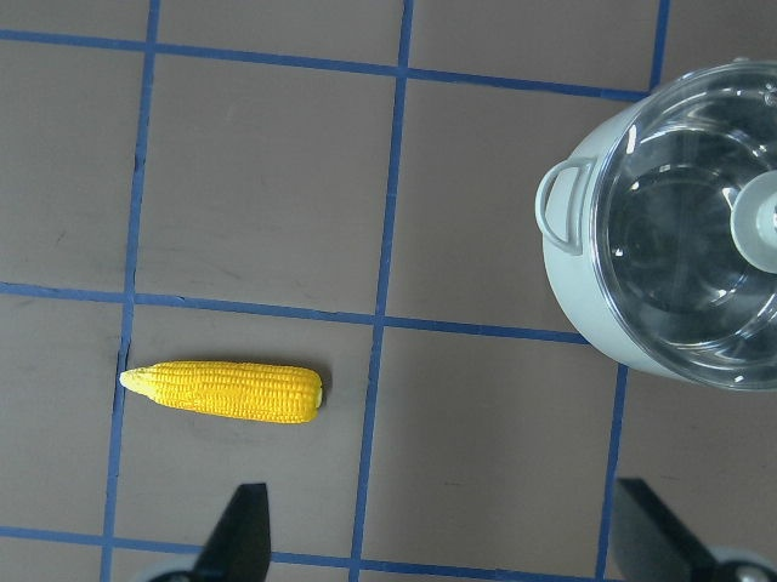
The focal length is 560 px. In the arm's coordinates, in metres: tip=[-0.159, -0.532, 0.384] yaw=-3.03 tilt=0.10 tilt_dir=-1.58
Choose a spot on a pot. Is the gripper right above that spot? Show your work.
Pot: at (657, 215)
Spot straight below the gripper: (400, 349)
Error right in the picture ≈ 0.226 m
Error up in the picture ≈ 0.123 m
Picture right, in the arm's axes = (cos(yaw), sin(yaw)) = (cos(-3.03), sin(-3.03)) = (-0.994, -0.111)
Picture up, in the arm's axes = (-sin(yaw), cos(yaw)) = (0.111, -0.994)
Move = error right * picture right + error up * picture up = 0.226 * (-0.994, -0.111) + 0.123 * (0.111, -0.994) = (-0.211, -0.147) m
Goal = tip + move = (-0.159, -0.532) + (-0.211, -0.147) = (-0.370, -0.679) m
Length of the move = sqrt((-0.211)^2 + (-0.147)^2) = 0.257 m
Lined up (within 0.02 m)? 0.257 >= 0.02, so no
